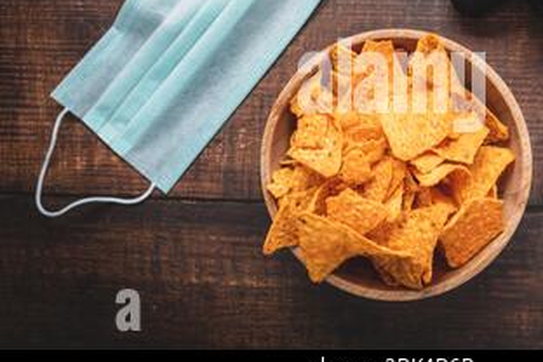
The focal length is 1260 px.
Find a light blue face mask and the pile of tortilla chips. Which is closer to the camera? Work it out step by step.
Light blue face mask: pixel (195, 37), depth ≈ 82.1 cm
Pile of tortilla chips: pixel (388, 169), depth ≈ 74.6 cm
Depths: 74.6 < 82.1
Answer: pile of tortilla chips
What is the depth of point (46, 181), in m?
0.828
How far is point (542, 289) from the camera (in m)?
0.816
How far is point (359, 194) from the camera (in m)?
0.739
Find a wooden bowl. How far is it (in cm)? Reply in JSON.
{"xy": [509, 183], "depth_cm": 75.7}
